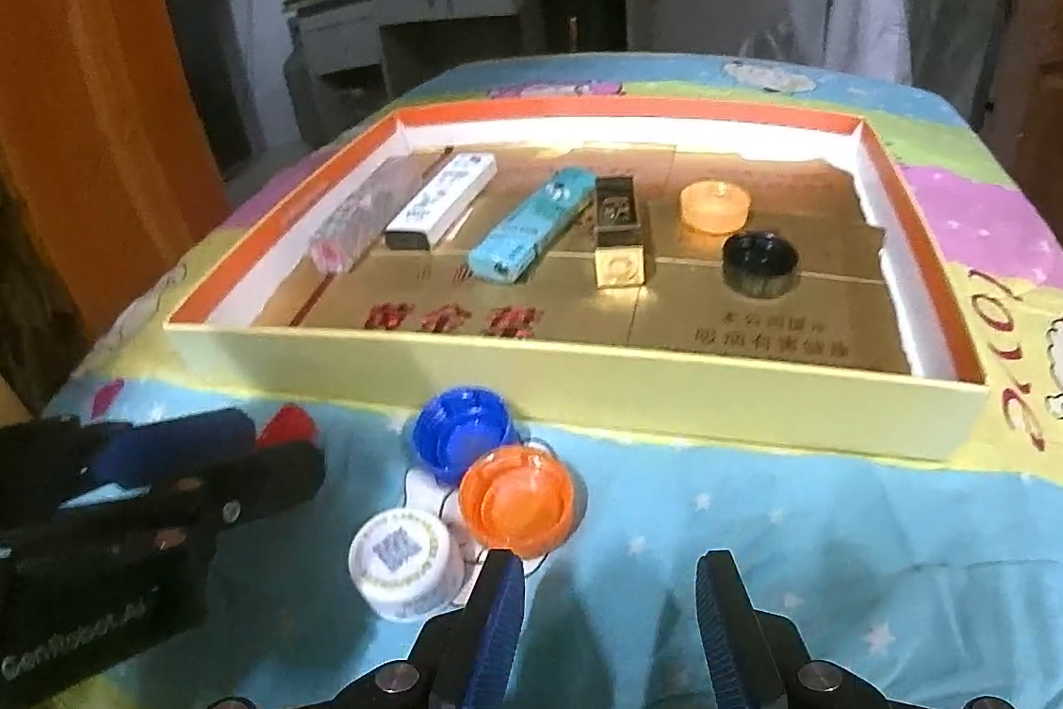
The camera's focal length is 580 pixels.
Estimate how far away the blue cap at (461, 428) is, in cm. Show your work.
True size ≈ 3.1 cm
Edges: (420, 459), (502, 399)
Size in the image = sqrt((502 - 420)^2 + (459 - 399)^2) = 102 px
Depth = focal length * true size / size in the image = 580 * 3.1 / 102 = 17.6 cm
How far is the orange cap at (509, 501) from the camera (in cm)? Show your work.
True size ≈ 3.1 cm
Edges: (459, 501), (573, 501)
Size in the image = 573 - 459 = 114 px
Depth = focal length * true size / size in the image = 580 * 3.1 / 114 = 15.8 cm
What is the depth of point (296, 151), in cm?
225.8
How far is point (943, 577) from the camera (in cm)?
13.8
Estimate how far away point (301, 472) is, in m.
0.147
